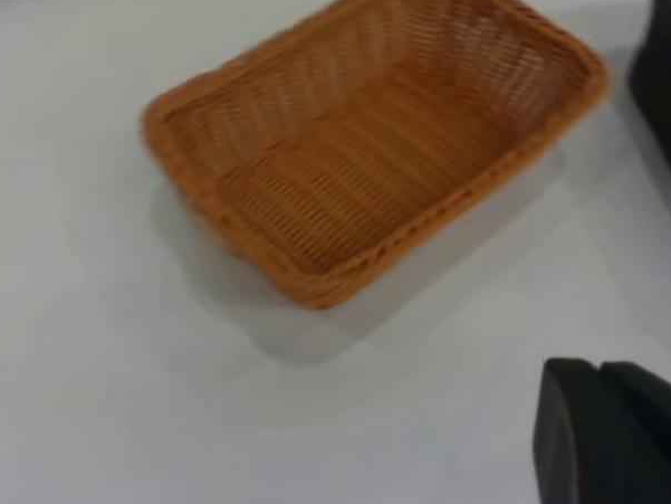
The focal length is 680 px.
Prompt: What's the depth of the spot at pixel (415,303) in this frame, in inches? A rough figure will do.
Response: 19 inches

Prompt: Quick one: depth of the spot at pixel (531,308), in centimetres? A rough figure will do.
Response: 48 centimetres

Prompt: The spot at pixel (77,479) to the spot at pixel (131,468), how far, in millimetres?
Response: 33 millimetres

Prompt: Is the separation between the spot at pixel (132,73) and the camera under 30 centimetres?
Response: nope

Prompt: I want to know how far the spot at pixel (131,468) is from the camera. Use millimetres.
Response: 432 millimetres

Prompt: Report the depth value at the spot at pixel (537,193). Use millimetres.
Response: 527 millimetres

